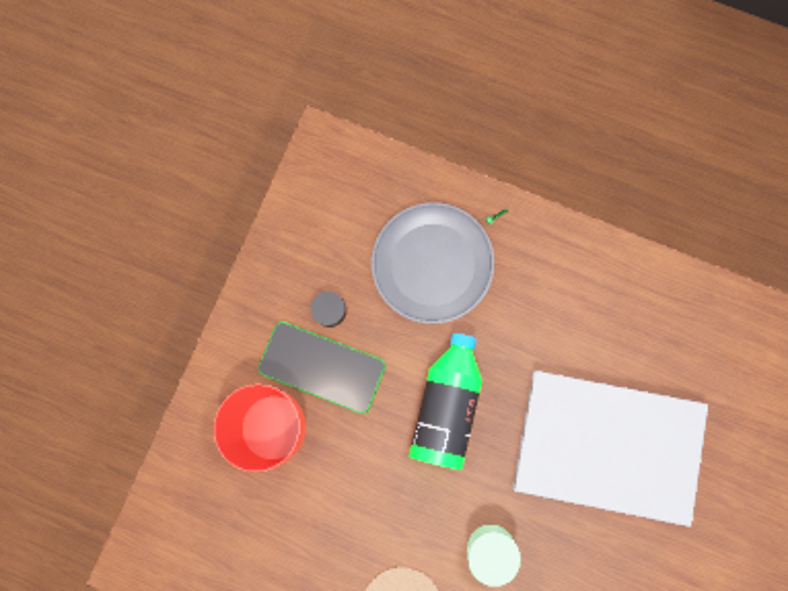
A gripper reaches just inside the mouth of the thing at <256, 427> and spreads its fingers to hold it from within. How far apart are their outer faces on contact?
10 cm.
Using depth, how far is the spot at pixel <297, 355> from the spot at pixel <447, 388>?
20 cm.
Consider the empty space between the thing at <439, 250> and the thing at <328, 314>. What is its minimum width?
4 cm.
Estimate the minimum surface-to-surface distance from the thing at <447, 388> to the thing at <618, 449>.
6 cm.
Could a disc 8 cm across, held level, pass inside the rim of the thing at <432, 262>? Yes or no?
Yes.
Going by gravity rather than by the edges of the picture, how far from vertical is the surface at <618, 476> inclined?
90 deg.
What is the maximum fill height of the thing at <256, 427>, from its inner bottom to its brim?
9 cm.
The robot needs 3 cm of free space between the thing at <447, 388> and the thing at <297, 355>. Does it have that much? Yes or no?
Yes.
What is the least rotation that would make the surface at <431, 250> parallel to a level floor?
0 deg.
